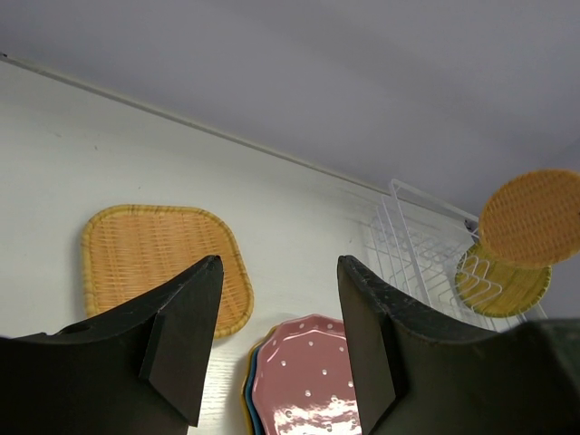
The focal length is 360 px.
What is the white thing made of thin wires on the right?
It is a white wire rack.

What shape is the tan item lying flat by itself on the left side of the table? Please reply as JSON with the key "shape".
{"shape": "rounded square"}

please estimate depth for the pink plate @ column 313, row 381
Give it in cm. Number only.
41.6

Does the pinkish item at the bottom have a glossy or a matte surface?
It has a glossy surface, with bright light reflecting off it.

